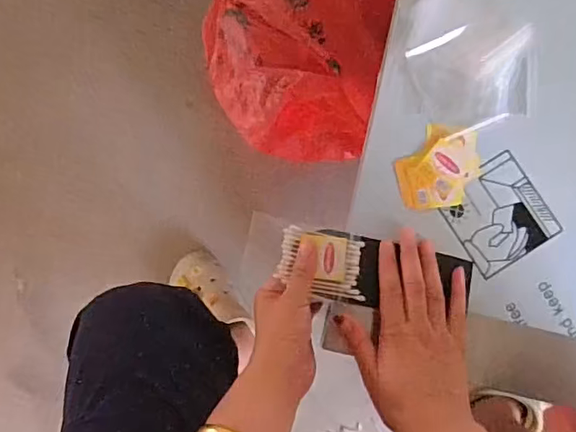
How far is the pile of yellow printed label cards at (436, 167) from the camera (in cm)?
48.6
